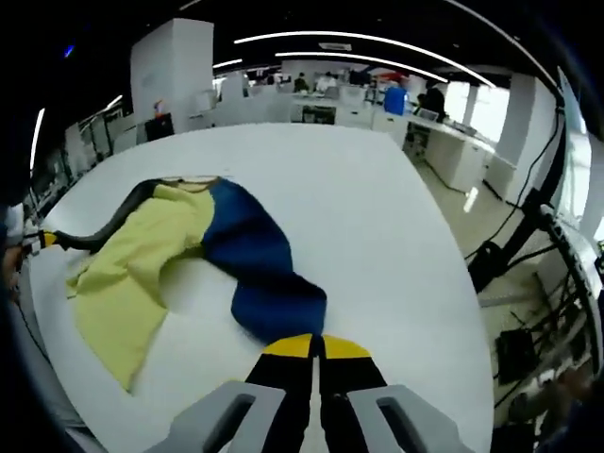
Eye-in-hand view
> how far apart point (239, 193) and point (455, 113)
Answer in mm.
5829 millimeters
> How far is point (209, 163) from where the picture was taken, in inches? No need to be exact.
19 inches
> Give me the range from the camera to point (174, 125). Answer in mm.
2024 millimeters
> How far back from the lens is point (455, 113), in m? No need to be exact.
3.34 meters
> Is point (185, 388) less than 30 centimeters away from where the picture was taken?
Yes
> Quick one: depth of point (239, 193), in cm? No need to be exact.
34 centimeters
